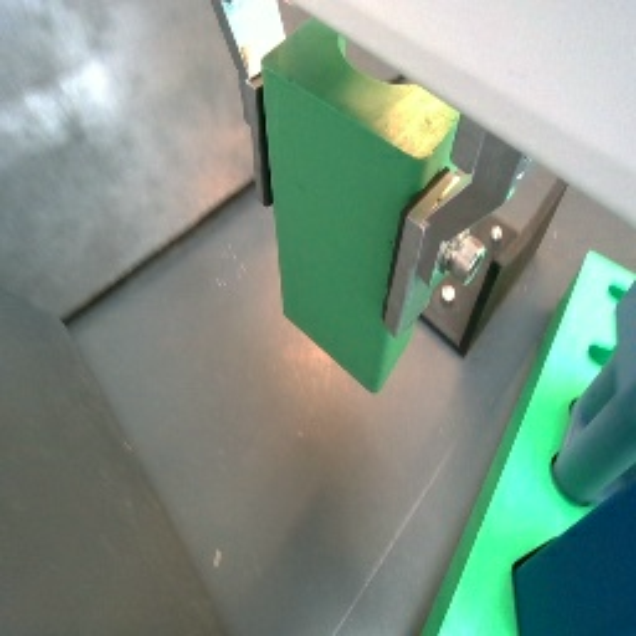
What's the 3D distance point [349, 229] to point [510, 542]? 13.4 centimeters
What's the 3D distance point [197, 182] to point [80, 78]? 10.4 centimeters
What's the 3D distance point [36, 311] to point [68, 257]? 3.8 centimeters
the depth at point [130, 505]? 21.5 centimeters
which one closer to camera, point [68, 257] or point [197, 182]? Point [68, 257]
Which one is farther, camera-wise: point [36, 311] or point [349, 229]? Point [36, 311]
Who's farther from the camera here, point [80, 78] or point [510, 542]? Point [80, 78]
